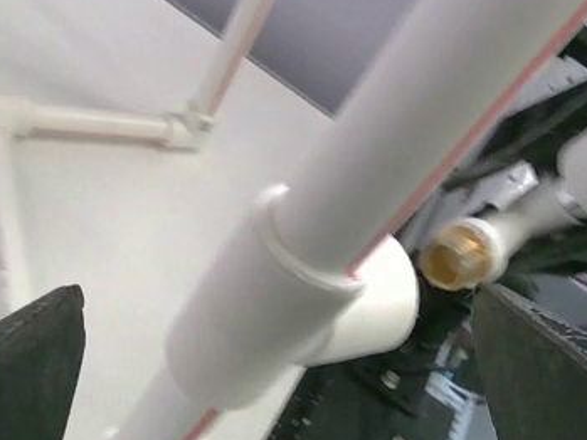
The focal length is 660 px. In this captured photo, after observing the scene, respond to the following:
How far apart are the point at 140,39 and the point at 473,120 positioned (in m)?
0.72

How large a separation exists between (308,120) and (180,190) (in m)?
0.23

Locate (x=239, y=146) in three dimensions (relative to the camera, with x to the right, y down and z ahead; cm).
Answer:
(-5.9, -8.0, 71.7)

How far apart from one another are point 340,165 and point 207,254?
0.47m

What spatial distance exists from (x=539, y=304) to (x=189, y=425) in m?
0.65

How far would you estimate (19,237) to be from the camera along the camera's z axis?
0.51m

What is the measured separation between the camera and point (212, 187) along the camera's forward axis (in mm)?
655

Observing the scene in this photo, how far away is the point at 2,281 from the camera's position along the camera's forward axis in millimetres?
472

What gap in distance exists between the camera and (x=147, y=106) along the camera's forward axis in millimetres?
698

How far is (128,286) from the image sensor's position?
0.53m

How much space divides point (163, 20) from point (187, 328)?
713mm

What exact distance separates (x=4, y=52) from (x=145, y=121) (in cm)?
16.4

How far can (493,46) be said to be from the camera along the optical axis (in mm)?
106

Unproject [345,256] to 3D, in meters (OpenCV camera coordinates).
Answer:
(0.012, 0.008, 0.146)

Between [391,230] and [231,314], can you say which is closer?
[391,230]

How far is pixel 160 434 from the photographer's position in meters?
0.21

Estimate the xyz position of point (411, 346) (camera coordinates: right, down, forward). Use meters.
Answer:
(0.108, 0.116, 0.603)

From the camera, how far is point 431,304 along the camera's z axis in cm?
59.5

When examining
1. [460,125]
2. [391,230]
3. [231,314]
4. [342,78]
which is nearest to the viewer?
[460,125]

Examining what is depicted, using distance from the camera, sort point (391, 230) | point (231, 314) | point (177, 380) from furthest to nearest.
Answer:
1. point (177, 380)
2. point (231, 314)
3. point (391, 230)

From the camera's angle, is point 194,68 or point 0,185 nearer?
point 0,185

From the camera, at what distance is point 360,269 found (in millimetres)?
155

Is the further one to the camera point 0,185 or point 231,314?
point 0,185
